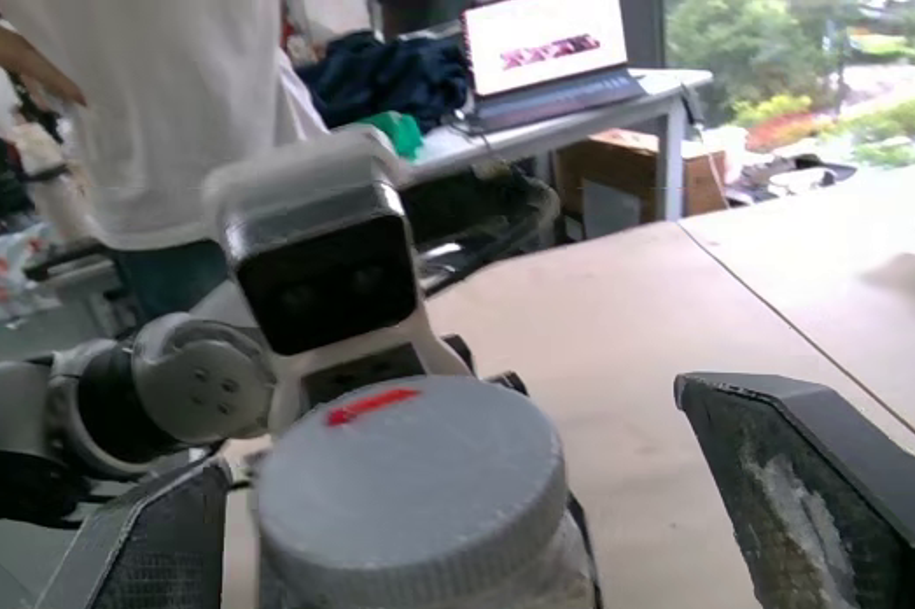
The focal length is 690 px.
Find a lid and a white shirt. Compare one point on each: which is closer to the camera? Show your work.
Lid: at (412, 490), depth: about 8.9 cm
White shirt: at (186, 79), depth: about 94.3 cm
Depths: 8.9 < 94.3
Closer: lid
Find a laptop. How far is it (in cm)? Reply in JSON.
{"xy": [548, 56], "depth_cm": 140.5}
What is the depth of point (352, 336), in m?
0.17
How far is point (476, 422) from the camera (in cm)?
10.0
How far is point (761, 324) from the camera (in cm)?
45.4
